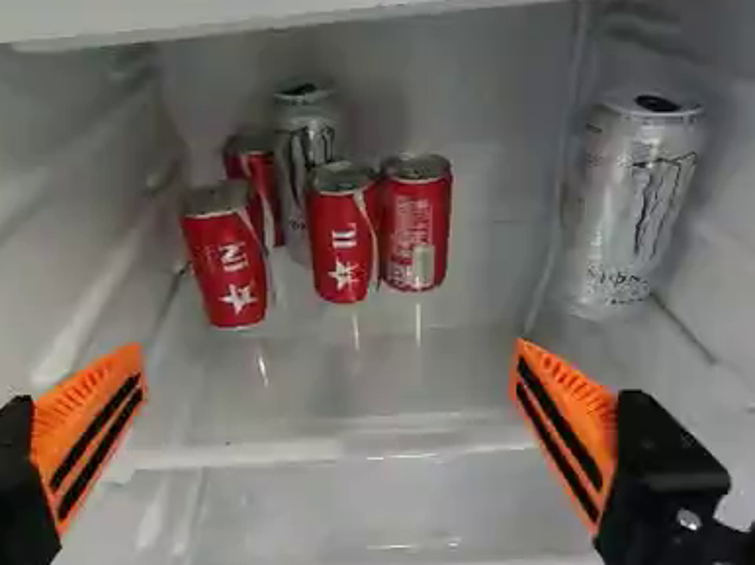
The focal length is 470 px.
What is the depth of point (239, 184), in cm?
34.7
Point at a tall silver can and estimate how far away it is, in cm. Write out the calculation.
Pixel: (628, 178)
Edges: (583, 314), (658, 90)
Apparent span = √((658 − 583)² + (314 − 90)²) = 236 px
True span ≈ 15.6 cm
Distance from the camera = focal length × true span / apparent span = 470 × 15.6 / 236 = 31.1 cm
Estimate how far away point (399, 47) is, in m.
0.411
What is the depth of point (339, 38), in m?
0.405
